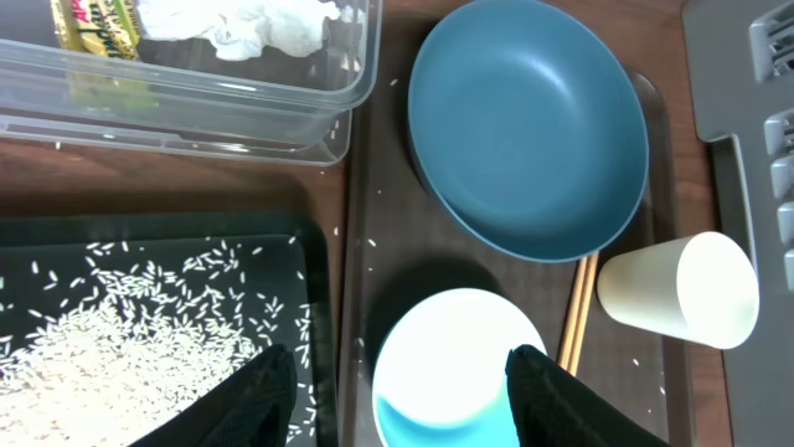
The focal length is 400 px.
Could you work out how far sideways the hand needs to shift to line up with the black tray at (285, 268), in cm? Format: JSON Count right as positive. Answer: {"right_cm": -7.6}
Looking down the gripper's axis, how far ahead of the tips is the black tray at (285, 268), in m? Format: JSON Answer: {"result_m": 0.159}
